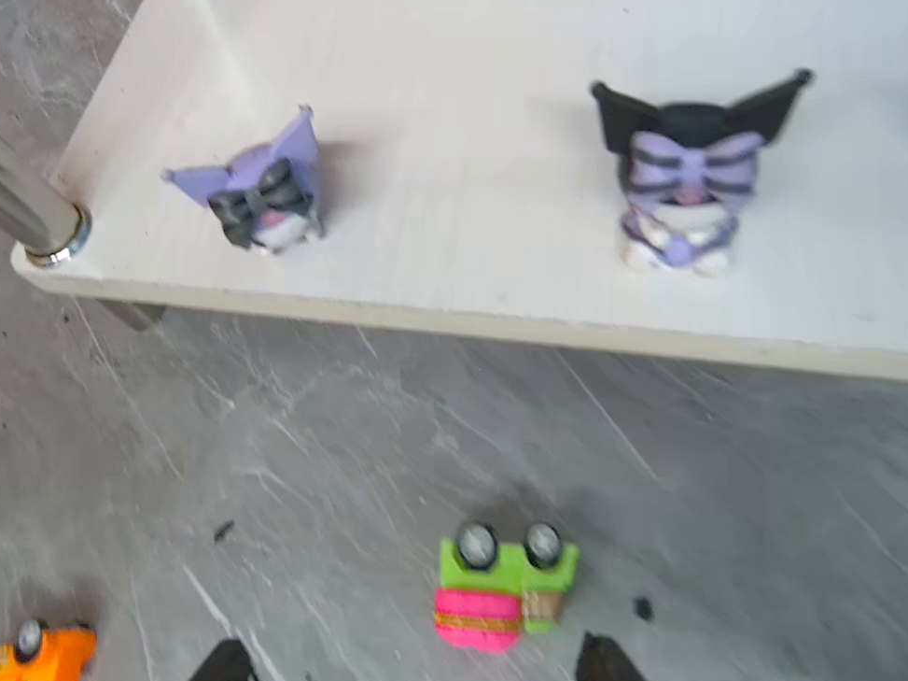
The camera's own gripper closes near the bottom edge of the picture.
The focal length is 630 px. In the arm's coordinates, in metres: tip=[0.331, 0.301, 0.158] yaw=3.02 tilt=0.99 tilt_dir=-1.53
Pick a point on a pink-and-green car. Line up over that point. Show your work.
Pink-and-green car: at (503, 588)
Where the gripper would land: (509, 675)
Gap right in the image ≈ 0.002 m
Gap up in the image ≈ 0.023 m
Image right, in the arm's axes = (cos(yaw), sin(yaw)) = (cos(3.02), sin(3.02)) = (-0.993, 0.121)
Image up, in the arm's axes = (-sin(yaw), cos(yaw)) = (-0.121, -0.993)
Move = gap right * image right + gap up * image up = 0.002 * (-0.993, 0.121) + 0.023 * (-0.121, -0.993) = (-0.005, -0.023) m
Target = tip + move = (0.331, 0.301) + (-0.005, -0.023) = (0.326, 0.278) m
Distance to move = sqrt((-0.005)^2 + (-0.023)^2) = 0.024 m
Already lined up (within 0.02 m)? 0.024 >= 0.02, so no
